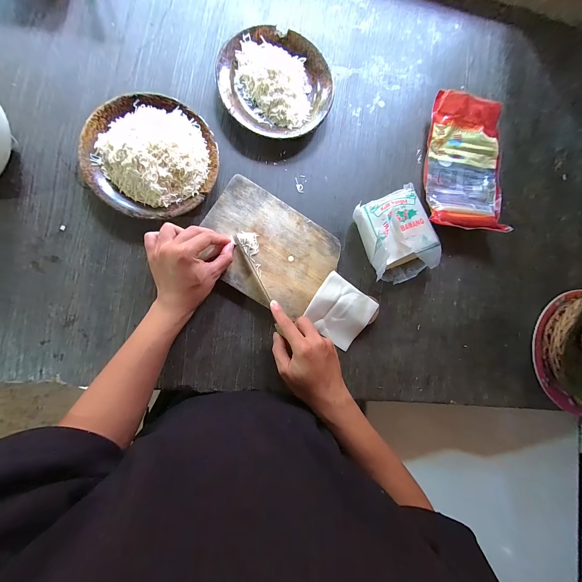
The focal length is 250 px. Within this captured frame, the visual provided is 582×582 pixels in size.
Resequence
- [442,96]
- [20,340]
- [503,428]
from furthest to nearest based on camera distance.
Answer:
[503,428] > [442,96] > [20,340]

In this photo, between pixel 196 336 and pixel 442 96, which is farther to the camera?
pixel 442 96

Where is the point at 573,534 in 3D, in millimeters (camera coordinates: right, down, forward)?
(638, 551, 568)

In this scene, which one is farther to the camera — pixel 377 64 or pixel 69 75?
pixel 377 64

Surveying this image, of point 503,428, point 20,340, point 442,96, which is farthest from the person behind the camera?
point 503,428

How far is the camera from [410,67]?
1.550 ft

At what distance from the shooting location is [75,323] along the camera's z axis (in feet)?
1.20

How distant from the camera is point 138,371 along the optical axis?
0.31m

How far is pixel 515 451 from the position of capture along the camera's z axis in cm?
66.6

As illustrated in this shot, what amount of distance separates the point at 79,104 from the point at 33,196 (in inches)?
6.15

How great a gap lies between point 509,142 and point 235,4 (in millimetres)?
568

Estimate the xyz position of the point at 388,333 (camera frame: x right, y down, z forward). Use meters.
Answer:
(0.171, 0.075, 0.443)

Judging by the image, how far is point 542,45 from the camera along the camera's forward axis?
504mm

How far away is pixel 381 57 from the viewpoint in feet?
1.52

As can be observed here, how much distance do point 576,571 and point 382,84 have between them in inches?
43.85

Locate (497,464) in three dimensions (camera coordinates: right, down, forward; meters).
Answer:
(0.578, 0.485, 0.702)

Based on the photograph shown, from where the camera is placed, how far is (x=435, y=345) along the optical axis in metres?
0.45

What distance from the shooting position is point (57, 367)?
361 millimetres

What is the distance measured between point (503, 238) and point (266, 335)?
1.645ft

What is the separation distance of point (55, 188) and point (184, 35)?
1.050ft

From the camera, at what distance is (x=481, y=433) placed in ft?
2.42

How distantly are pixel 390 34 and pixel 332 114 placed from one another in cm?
20.4

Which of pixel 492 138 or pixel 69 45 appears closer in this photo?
pixel 69 45
